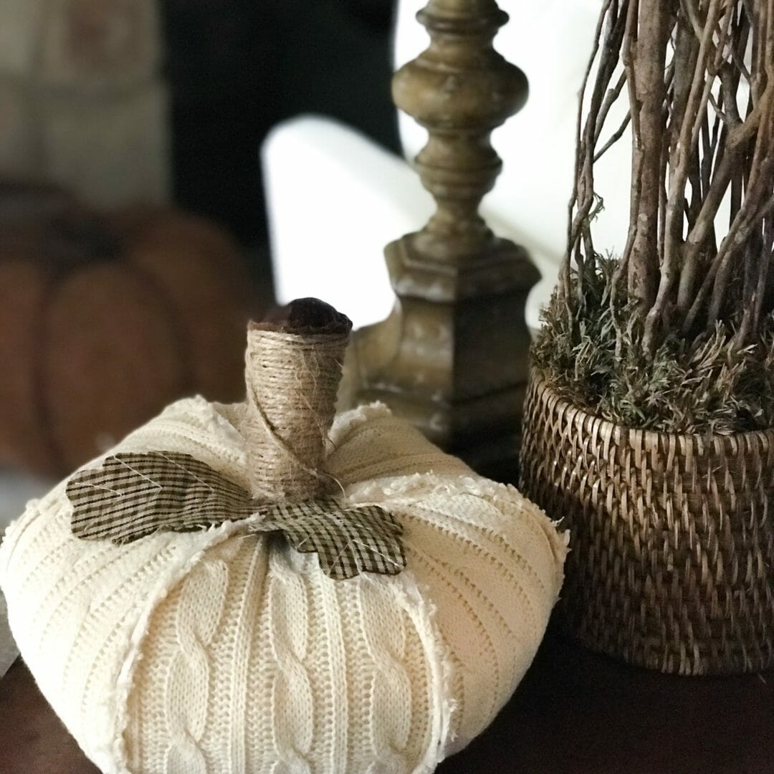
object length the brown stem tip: 4 centimetres.
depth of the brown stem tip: 65 centimetres.
